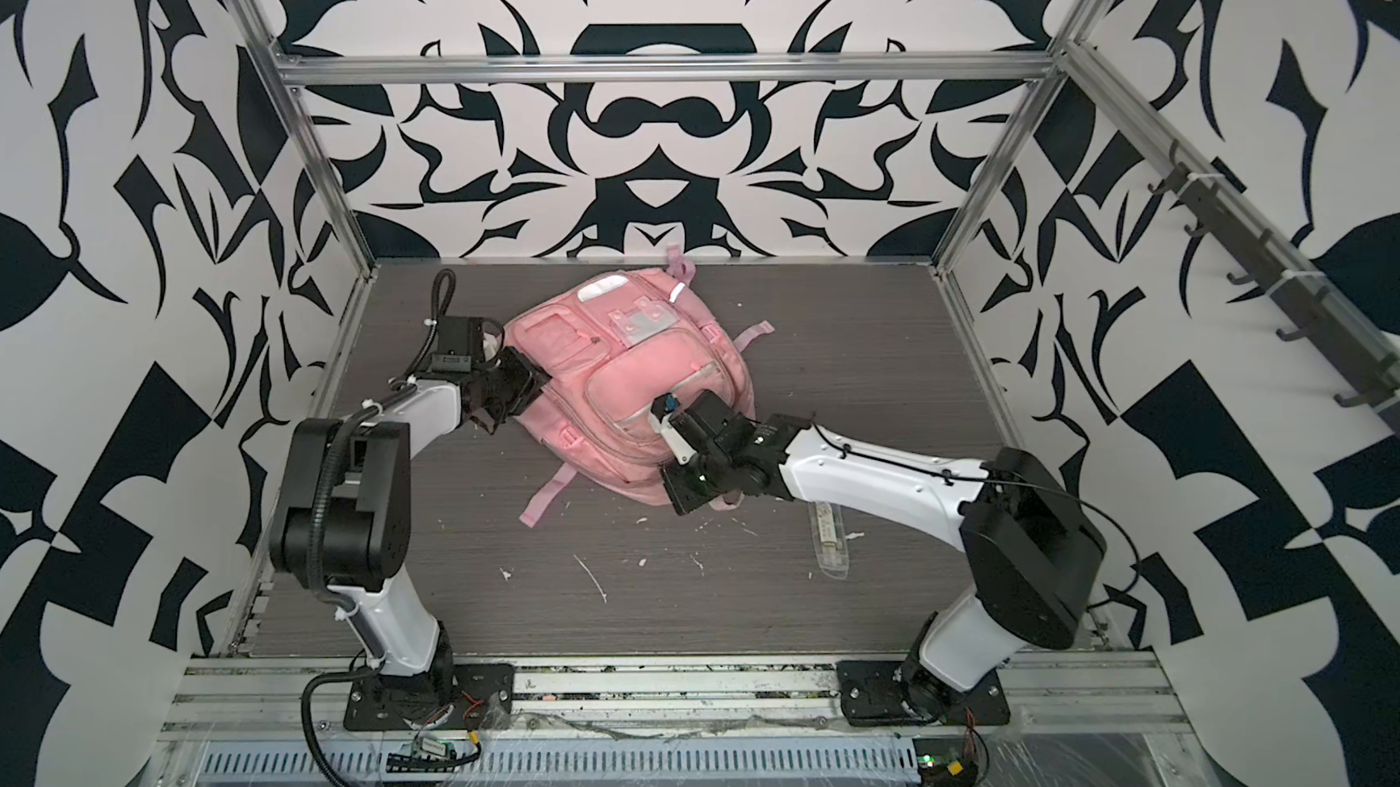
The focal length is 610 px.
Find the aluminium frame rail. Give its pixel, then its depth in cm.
(228, 699), 76.6 cm
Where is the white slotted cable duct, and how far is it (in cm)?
(362, 763), 71.3 cm
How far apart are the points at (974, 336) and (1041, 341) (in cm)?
18.5
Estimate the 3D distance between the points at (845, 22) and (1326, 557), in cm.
83.6
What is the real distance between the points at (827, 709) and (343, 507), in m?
0.642
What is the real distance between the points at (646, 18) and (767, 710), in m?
0.959
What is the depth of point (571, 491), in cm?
93.3
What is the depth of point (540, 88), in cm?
100.1
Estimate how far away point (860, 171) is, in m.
1.138
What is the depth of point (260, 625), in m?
0.822
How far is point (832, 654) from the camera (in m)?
0.796
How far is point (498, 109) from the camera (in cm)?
103.0
